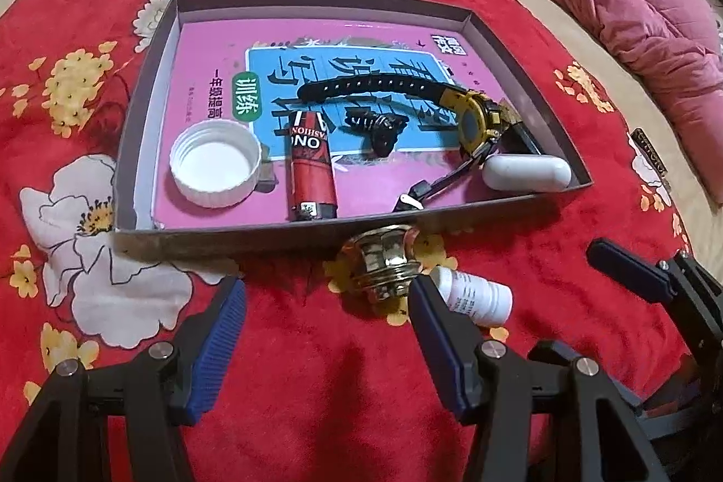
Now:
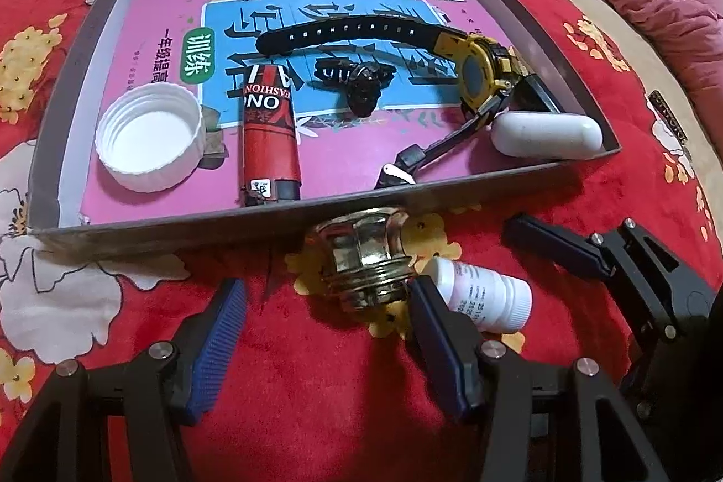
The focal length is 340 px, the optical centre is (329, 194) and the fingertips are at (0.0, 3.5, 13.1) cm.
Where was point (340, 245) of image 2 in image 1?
[369, 251]
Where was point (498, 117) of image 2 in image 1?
[488, 159]
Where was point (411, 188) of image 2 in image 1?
[421, 212]
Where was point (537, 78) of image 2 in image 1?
[523, 125]
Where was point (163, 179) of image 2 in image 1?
[228, 198]
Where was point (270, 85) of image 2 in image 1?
[312, 129]
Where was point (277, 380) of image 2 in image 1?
[316, 357]
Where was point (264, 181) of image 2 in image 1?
[311, 204]
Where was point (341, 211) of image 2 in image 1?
[370, 227]
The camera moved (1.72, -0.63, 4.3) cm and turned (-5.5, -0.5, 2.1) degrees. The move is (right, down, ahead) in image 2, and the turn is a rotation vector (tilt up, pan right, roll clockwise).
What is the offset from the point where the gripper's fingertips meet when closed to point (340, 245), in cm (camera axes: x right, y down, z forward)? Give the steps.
Match in image 1: (369, 251)
Lens distortion: small
Without the rotation = (369, 251) rotated by (5.5, 0.5, -2.1) degrees = (373, 216)
Disparity in x = 373 - 340 = 33 px
Pixels from centre = 373 - 329 = 44 px
Depth = (focal length * move right - pixels from centre * move ahead) / disparity = (340 * 1.72 - 44 * 4.3) / 33 = (584.8 - 189.2) / 33 = 395.6 / 33 = 12.0 cm
Right of the camera = (x - centre x) * depth / focal length = (340 - 329) * 12.0 / 340 = 0.4 cm
Down from the camera = (y - centre y) * depth / focal length = (245 - 194) * 12.0 / 340 = 1.8 cm
Offset = (right, down, depth) - fingertips = (0.4, 1.8, 12.0) - (0.0, 3.5, 13.1) = (0.4, -1.7, -1.1) cm
Between the fingers? no
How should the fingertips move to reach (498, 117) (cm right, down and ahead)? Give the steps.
Match in image 1: (488, 159)
Lens distortion: too large to triangulate
Depth by eye: about 14.5 cm
Right of the camera: about 8.0 cm
Down from the camera: about -3.7 cm
Offset = (right, down, depth) - fingertips = (8.0, -3.7, 14.5) - (0.0, 3.5, 13.1) = (8.0, -7.2, 1.4) cm
Between the fingers? no
